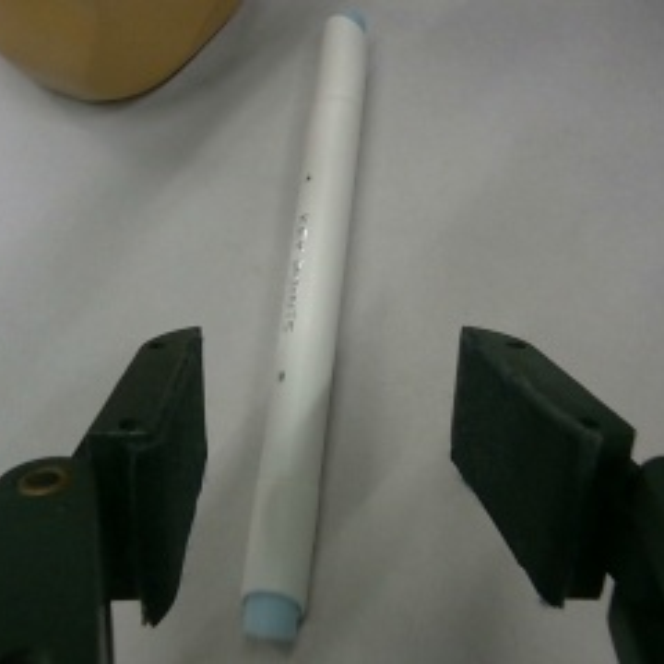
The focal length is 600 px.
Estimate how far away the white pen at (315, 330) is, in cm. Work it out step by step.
Actual span ≈ 1.3 cm
Endpoints: (280, 325), (337, 333)
Apparent span = sqrt((337 - 280)^2 + (333 - 325)^2) = 58 px
Depth = focal length * actual span / apparent span = 600 * 1.3 / 58 = 13.4 cm
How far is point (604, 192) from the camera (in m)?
0.14
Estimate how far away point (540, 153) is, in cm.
15.0
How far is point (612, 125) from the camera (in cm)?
15.1
